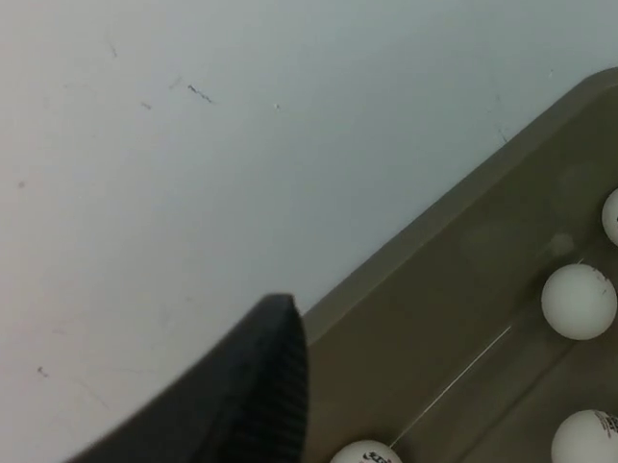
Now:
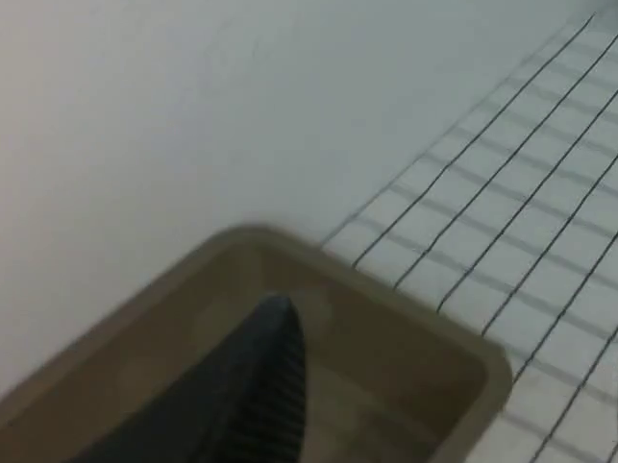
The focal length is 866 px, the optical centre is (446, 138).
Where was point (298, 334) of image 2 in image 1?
on the gripper
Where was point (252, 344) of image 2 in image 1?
on the gripper
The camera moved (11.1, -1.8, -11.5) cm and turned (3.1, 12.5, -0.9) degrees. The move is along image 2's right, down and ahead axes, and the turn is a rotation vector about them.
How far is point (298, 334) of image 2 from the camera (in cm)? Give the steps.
Match in image 1: it moves with the camera, so can't triangulate
Depth ≈ 10.9 cm
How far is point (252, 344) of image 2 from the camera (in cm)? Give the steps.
Match in image 1: it moves with the camera, so can't triangulate
Depth ≈ 9.8 cm
